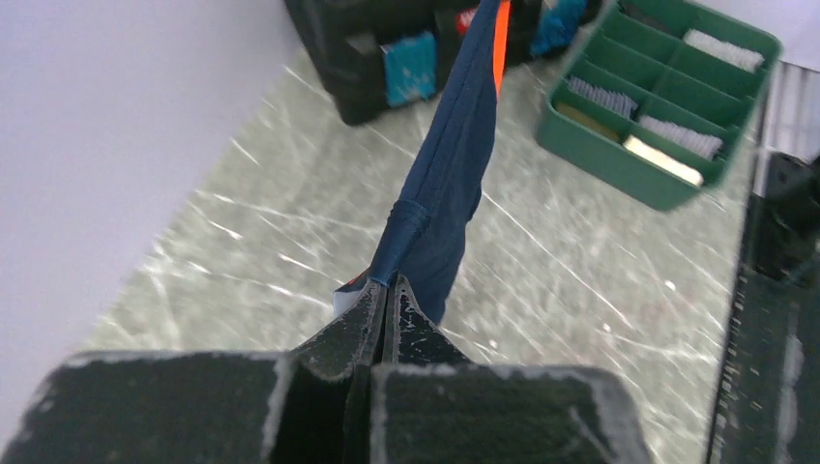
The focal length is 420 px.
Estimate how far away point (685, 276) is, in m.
0.53
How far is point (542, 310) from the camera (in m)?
0.52
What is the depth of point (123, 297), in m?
0.52
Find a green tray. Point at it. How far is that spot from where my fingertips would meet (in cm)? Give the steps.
Where the fingertips would meet: pixel (391, 283), depth ≈ 14.9 cm
Green tray: pixel (636, 60), depth ≈ 59.8 cm
Forward = object depth − fingertip depth = 59.8 − 14.9 = 44.9 cm
Right of the fingertips ≈ 33.6 cm
Down from the fingertips ≈ -26.9 cm
Distance = √(forward² + right² + down²) = √(44.9² + 33.6² + (-26.9)²) = 62.2 cm
